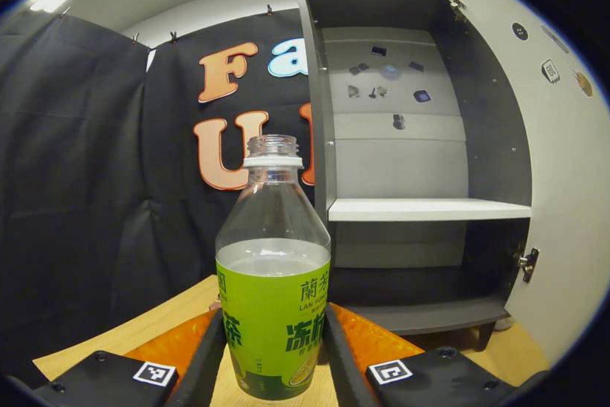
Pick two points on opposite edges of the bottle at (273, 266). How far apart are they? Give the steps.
True size ≈ 5.5 cm
Endpoints: (216, 269), (329, 265)
Size in the image = √((329 - 216)² + (269 - 265)²) = 113 px
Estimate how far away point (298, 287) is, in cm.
10.0
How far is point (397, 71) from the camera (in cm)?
49.0
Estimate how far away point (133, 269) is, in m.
0.790
